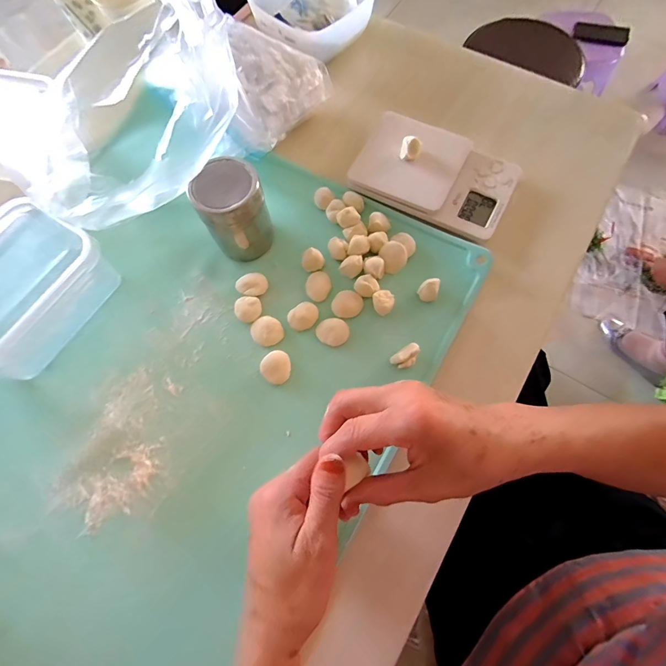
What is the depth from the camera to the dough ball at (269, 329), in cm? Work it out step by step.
Edges: (250, 331), (284, 331)
True size parallel to the image plane ≈ 3.6 cm
Size in pixels = 284 - 250 = 34 px
Focal length ≈ 350 px
Depth = focal length × true size / size in pixels = 350 × 3.6 / 34 = 37.1 cm
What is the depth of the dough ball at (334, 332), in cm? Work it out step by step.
Edges: (315, 332), (349, 332)
True size parallel to the image plane ≈ 3.6 cm
Size in pixels = 349 - 315 = 34 px
Depth = focal length × true size / size in pixels = 350 × 3.6 / 34 = 37.1 cm
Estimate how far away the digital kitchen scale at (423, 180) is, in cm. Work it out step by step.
Edges: (365, 145), (507, 206)
True size parallel to the image plane ≈ 17.5 cm
Size in pixels = √((507 - 365)² + (206 - 145)²) = 155 px
Depth = focal length × true size / size in pixels = 350 × 17.5 / 155 = 39.5 cm
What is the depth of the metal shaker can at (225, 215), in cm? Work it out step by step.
Edges: (209, 160), (265, 253)
True size parallel to the image plane ≈ 11.1 cm
Size in pixels = √((265 - 209)² + (253 - 160)²) = 109 px
Depth = focal length × true size / size in pixels = 350 × 11.1 / 109 = 35.6 cm
